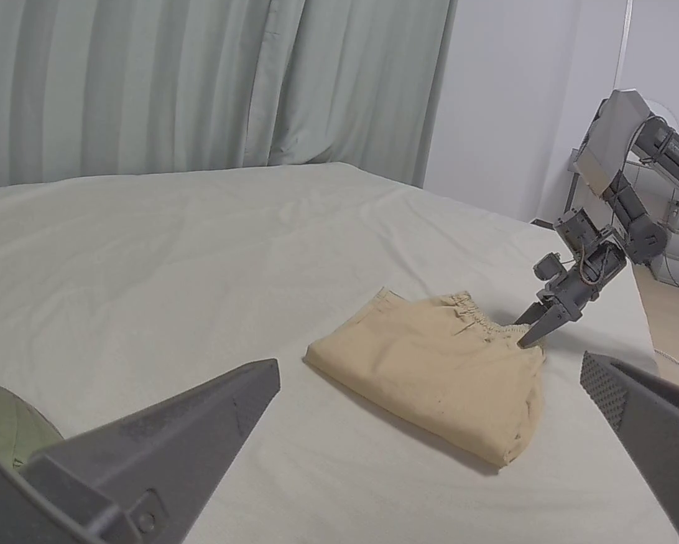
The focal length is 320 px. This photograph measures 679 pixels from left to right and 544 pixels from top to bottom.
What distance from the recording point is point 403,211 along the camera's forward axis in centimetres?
103.4

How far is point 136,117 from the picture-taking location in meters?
0.961

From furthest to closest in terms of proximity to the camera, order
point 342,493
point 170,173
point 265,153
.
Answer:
point 265,153
point 170,173
point 342,493

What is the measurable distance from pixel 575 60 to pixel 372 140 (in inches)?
71.44

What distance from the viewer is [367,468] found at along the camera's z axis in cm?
29.1

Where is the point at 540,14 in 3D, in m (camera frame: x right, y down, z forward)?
(1.197, -1.601, 1.335)

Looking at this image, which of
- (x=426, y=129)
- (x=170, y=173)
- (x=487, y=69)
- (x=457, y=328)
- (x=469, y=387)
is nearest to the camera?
(x=469, y=387)

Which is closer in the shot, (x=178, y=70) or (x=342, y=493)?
(x=342, y=493)

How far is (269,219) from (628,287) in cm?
95.7

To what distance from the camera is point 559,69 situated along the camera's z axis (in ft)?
5.079

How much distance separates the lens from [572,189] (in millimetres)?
2013

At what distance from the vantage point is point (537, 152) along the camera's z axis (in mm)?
1765

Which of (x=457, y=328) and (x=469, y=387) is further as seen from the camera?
(x=457, y=328)

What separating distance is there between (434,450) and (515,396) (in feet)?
0.340

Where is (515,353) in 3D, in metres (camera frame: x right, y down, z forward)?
(0.221, 0.115, 0.380)

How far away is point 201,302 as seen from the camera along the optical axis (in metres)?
0.485

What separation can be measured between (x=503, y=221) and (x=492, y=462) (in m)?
0.970

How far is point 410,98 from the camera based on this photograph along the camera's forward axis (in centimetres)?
180.3

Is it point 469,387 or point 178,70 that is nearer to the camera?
point 469,387

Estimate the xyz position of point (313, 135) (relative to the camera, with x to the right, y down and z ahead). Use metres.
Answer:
(-0.148, -0.651, 1.495)

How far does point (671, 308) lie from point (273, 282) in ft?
7.538

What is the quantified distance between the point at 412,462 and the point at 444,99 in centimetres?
221.9

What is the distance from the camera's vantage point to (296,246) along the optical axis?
701mm
